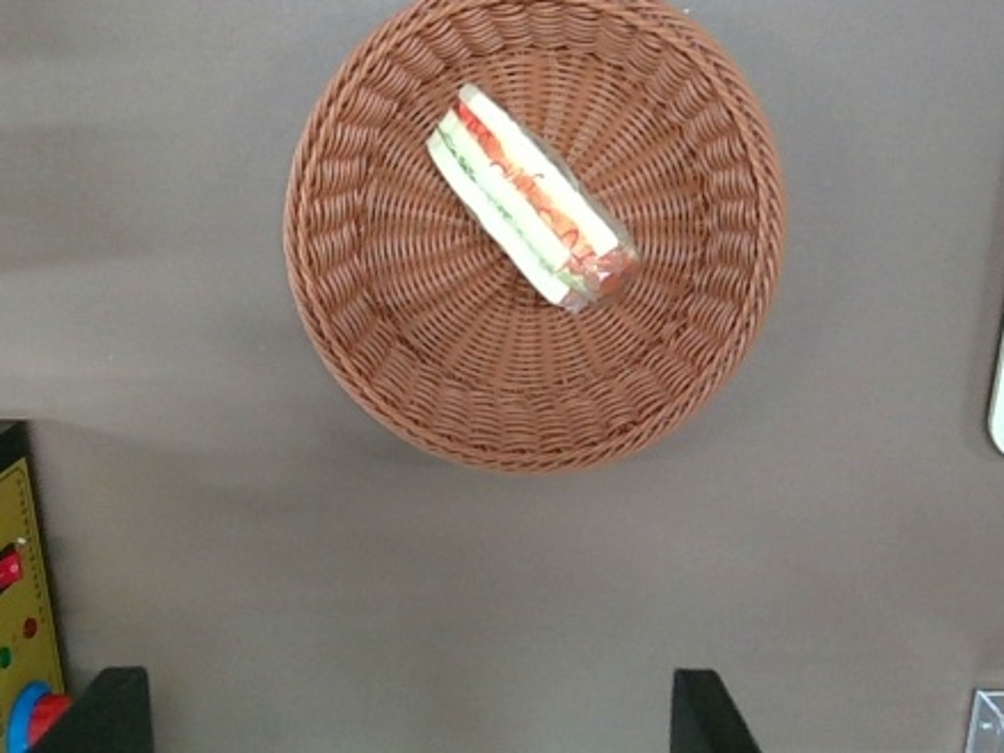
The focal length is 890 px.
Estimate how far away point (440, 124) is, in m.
0.524
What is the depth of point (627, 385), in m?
0.575
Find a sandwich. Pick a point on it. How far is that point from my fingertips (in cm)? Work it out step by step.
Where the fingertips would meet: pixel (418, 683), depth ≈ 16.3 cm
Sandwich: pixel (531, 200), depth ≈ 46.7 cm
Forward = object depth − fingertip depth = 46.7 − 16.3 = 30.4 cm
Right of the fingertips ≈ 3.7 cm
Down from the fingertips ≈ -15.7 cm
Straight-line distance = √(forward² + right² + down²) = √(30.4² + 3.7² + (-15.7)²) = 34.4 cm
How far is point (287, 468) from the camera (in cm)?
62.9
